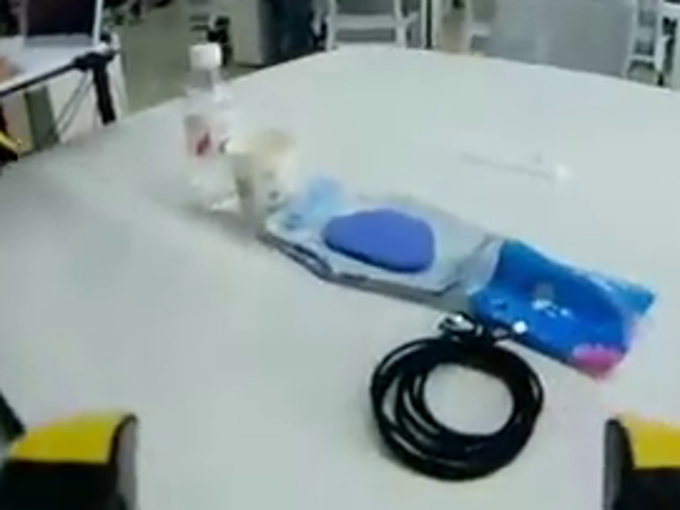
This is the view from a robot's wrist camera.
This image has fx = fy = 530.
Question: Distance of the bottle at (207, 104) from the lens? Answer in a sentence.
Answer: From the look of it, the bottle at (207, 104) is 0.521 meters from the camera.

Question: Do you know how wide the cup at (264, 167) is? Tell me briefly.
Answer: In reality, the cup at (264, 167) is 0.065 meters wide.

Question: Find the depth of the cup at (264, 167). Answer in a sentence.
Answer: In this image, the depth of the cup at (264, 167) is roughly 0.502 meters.

